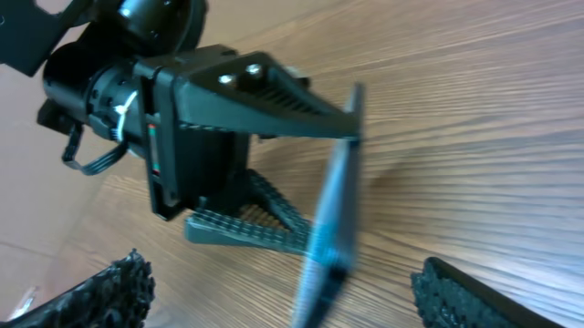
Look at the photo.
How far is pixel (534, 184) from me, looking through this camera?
approx. 21.5 centimeters
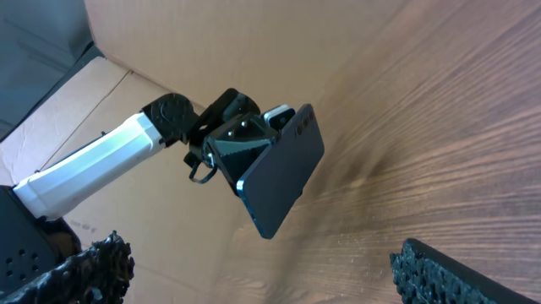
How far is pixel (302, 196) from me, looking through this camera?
approx. 56.5 centimeters
